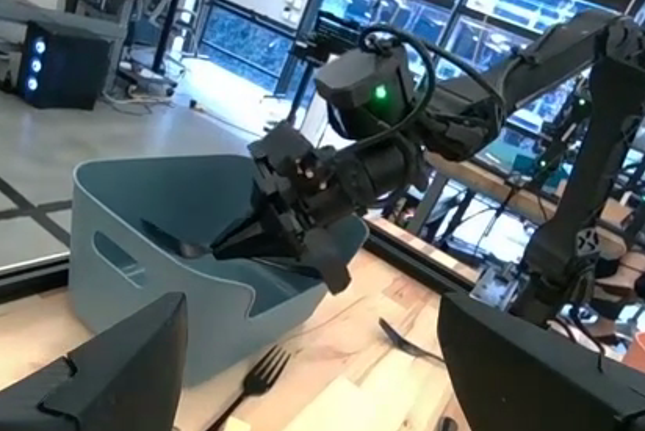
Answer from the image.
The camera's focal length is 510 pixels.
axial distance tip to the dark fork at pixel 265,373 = 27.2 centimetres.
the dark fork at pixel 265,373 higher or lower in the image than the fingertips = Lower.
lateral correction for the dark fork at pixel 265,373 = Left.
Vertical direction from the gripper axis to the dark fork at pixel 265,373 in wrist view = Down.
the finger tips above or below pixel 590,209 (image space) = Below.
